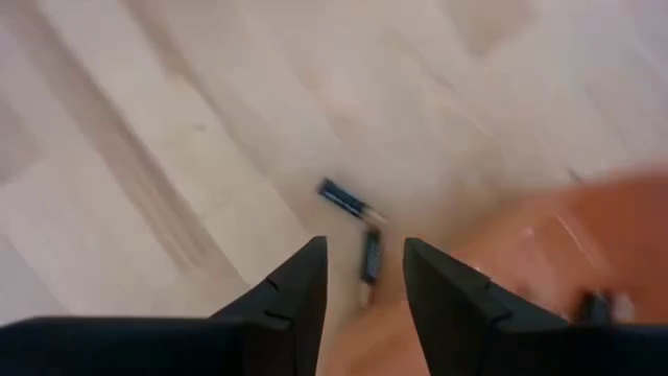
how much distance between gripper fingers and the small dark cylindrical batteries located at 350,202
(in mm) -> Looks like 88 millimeters.
